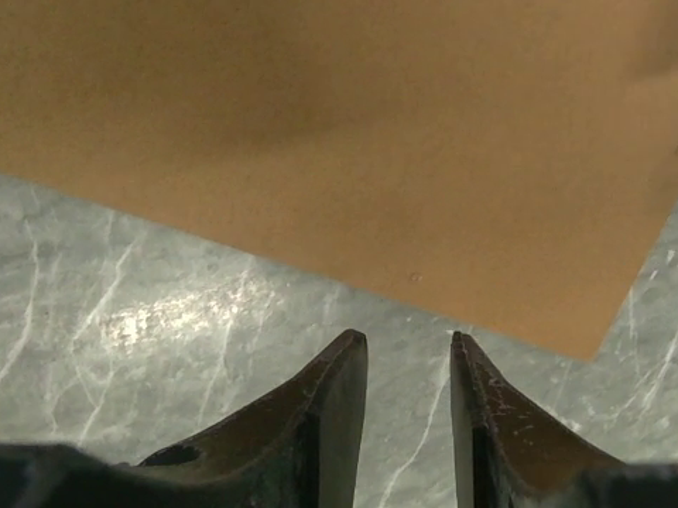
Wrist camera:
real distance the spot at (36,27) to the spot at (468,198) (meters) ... 0.17
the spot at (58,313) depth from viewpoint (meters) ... 0.24
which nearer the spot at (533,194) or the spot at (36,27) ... spot at (36,27)
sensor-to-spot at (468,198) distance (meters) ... 0.26
